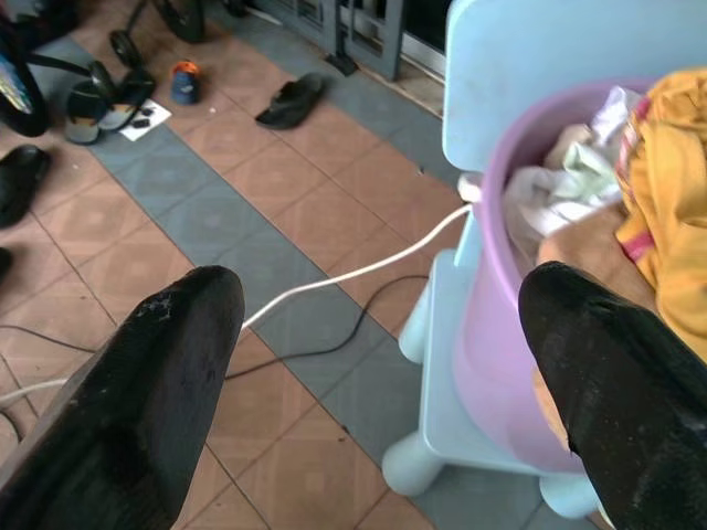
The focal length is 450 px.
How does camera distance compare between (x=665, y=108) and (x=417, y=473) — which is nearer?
(x=665, y=108)

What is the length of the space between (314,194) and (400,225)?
0.21m

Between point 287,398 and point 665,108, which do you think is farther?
point 287,398

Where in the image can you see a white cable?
(343, 277)

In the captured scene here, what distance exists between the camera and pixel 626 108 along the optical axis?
0.36 meters

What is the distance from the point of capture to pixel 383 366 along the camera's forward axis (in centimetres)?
86.6

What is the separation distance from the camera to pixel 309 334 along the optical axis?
89.2 centimetres

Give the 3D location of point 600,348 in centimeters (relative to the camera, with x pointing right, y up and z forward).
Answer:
(3.9, -1.3, 7.1)

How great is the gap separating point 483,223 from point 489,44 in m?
0.18

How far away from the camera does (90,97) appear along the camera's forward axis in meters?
1.14

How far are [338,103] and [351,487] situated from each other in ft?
3.02

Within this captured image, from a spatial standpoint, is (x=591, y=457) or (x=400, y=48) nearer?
(x=591, y=457)

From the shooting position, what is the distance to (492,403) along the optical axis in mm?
440

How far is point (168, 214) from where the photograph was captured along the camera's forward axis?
1.02 m

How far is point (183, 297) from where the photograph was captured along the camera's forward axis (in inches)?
3.01

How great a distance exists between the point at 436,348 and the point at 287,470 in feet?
1.30

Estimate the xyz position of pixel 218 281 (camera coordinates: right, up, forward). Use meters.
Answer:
(-0.028, -0.003, 0.089)

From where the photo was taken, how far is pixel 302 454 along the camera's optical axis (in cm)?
79.1
